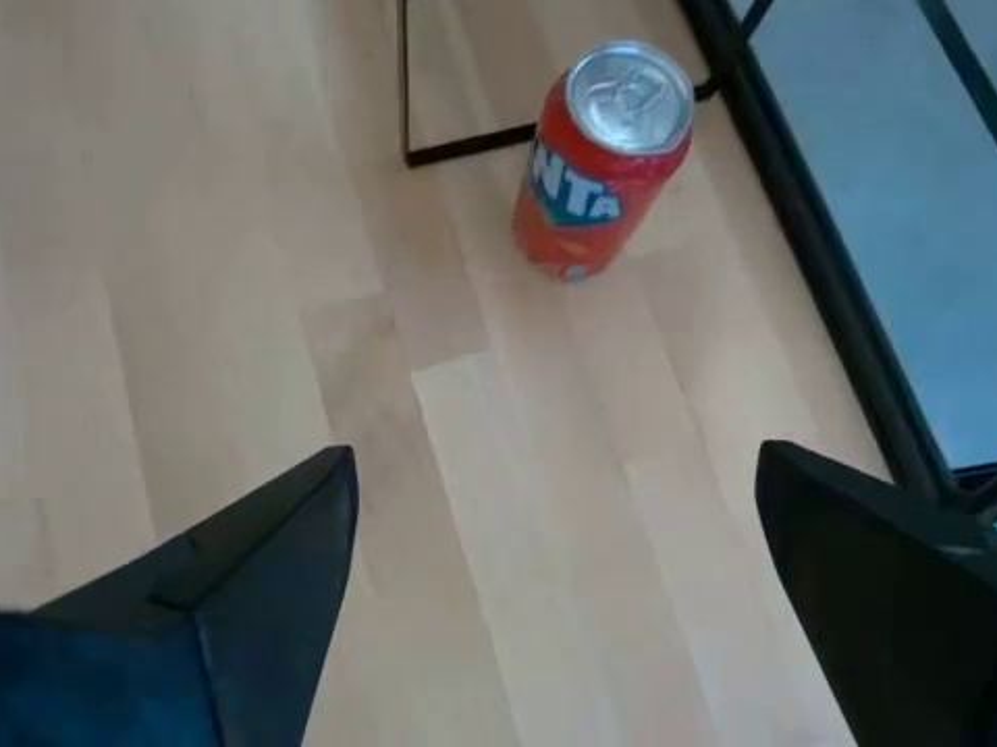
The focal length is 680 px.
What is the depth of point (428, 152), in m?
0.394
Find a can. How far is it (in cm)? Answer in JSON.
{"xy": [611, 142], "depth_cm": 27.2}
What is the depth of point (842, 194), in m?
1.411
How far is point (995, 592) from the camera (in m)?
0.062
